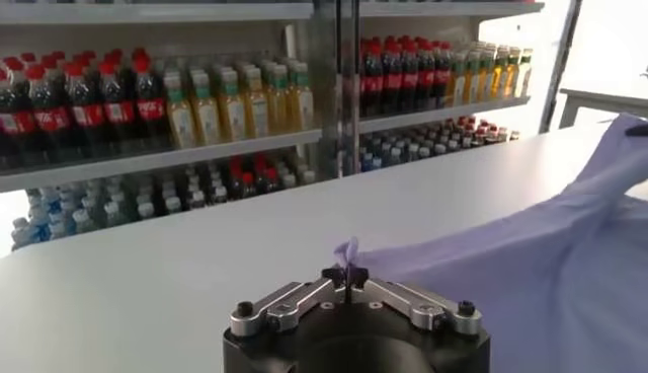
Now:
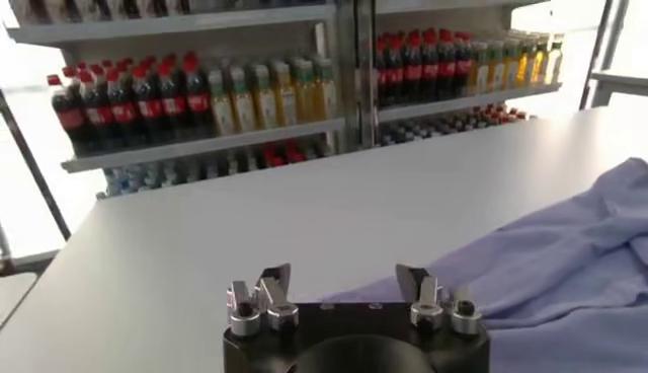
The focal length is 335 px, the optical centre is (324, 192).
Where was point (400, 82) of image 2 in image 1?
[380, 91]
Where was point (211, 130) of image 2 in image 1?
[167, 142]
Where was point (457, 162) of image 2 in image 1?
[478, 189]
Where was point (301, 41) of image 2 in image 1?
[269, 42]
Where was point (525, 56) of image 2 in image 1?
[499, 68]
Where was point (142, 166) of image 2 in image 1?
[78, 184]
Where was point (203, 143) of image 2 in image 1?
[157, 157]
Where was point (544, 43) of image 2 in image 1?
[516, 56]
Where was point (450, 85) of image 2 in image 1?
[428, 96]
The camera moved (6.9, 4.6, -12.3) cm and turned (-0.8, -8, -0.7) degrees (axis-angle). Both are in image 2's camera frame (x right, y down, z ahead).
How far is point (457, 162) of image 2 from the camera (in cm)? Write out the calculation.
Same point in image 1: (478, 189)
Lens distortion: small
With the camera's turn undone = (478, 189) rotated by (0.8, 8, 0.7) degrees = (539, 186)
Disparity in x = 539 − 457 = 82 px
Pixels from centre = 539 − 324 = 215 px
Depth = (focal length × move right − pixels from centre × move ahead) ÷ disparity = (335 × 6.9 − 215 × (-12.3)) ÷ 82 = (2311.5 − (-2644.5)) ÷ 82 = 4956 ÷ 82 = 60.4 cm
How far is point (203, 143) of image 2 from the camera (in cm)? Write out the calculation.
Same point in image 1: (157, 157)
Lens distortion: small
With the camera's turn undone = (157, 157) rotated by (0.8, 8, 0.7) degrees = (212, 153)
Disparity in y = 153 − 143 = 10 px
Pixels from centre = 153 − 192 = -39 px
Depth = (focal length × move down − pixels from centre × move ahead) ÷ disparity = (335 × 4.6 − (-39) × (-12.3)) ÷ 10 = (1541 − 479.7) ÷ 10 = 1061.3 ÷ 10 = 106.1 cm
